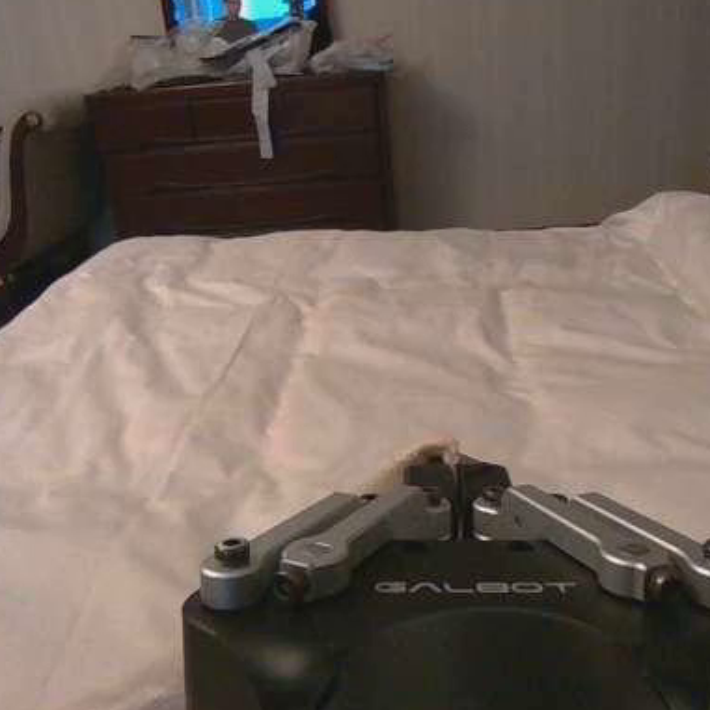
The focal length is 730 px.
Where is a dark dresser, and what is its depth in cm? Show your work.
Pixel: (185, 168)
Opposite edges: (105, 167), (388, 149)
Apparent size = √((388 - 105)² + (167 - 149)²) = 284 px
Physical size ≈ 114.1 cm
Depth = focal length × physical size / apparent size = 730 × 114.1 / 284 = 293.3 cm
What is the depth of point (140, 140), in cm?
289.1
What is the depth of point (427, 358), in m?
0.930
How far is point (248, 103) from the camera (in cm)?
284.0
